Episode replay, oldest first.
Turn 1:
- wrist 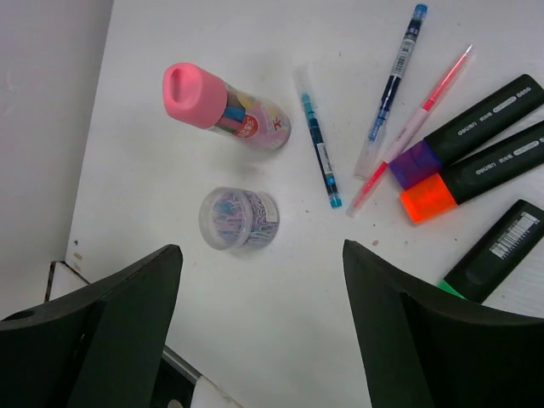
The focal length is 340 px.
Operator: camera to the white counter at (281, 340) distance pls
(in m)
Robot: 0.32
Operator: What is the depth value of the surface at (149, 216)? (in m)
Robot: 0.46
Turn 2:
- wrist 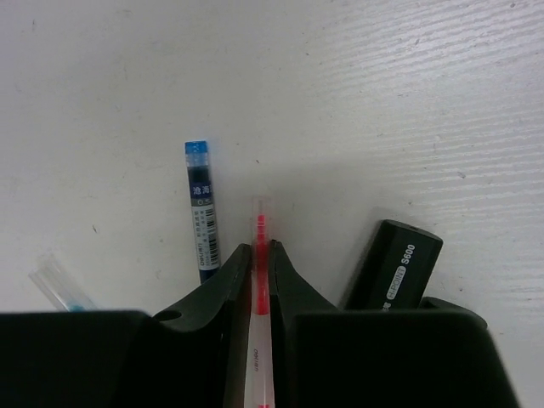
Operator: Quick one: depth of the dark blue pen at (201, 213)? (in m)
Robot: 0.15
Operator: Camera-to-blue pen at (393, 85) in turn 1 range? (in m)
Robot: 0.27
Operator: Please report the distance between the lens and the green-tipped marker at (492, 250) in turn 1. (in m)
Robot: 0.22
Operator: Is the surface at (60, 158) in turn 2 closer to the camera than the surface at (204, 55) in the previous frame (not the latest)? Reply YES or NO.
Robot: YES
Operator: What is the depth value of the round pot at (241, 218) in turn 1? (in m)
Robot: 0.31
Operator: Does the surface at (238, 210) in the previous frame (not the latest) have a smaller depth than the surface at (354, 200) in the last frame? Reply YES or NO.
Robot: NO
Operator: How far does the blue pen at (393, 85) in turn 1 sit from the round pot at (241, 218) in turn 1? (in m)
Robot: 0.17
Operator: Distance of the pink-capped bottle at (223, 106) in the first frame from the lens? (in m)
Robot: 0.25
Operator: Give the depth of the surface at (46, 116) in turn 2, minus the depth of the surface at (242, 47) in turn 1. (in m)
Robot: -0.21
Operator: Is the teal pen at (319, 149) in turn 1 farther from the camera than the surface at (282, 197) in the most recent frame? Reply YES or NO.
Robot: YES
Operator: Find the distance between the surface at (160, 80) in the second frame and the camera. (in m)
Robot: 0.15
